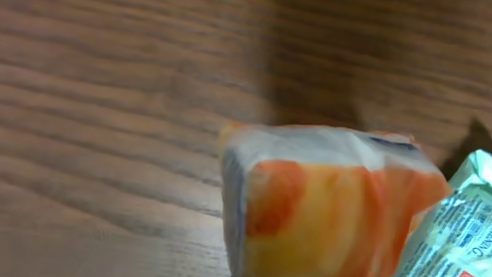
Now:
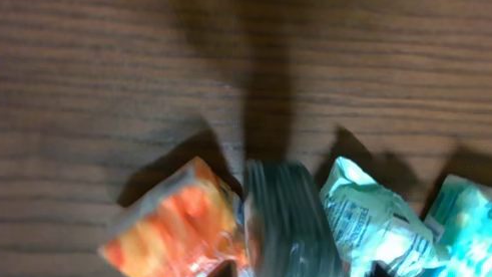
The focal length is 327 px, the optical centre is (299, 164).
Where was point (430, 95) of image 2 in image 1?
out of view
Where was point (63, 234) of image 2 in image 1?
[163, 181]
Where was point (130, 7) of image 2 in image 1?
out of view
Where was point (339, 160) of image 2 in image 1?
[474, 155]
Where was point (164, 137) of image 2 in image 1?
[290, 97]
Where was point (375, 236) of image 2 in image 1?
out of view
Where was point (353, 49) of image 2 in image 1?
out of view
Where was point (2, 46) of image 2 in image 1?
out of view
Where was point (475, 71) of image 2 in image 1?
out of view
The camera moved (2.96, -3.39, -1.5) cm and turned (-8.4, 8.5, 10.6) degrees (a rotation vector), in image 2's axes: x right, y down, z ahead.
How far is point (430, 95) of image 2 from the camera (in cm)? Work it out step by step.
Match in image 1: out of view, so can't triangulate
Depth ≈ 16.4 cm
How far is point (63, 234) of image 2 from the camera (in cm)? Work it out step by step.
Match in image 1: (163, 181)
Lens distortion: small
Corrected for the turn = (163, 181) rotated by (8.4, -8.5, -10.6) degrees = (104, 164)
Disparity in y = 164 − 234 = -70 px
Pixels from centre = 164 − 164 = 0 px
Depth = (focal length × move down − pixels from centre × move ahead) ÷ disparity = (327 × (-3.39) − 0 × (-1.5)) ÷ (-70) = (-1108.53 − 0) ÷ (-70) = -1108.53 ÷ (-70) = 15.8 cm
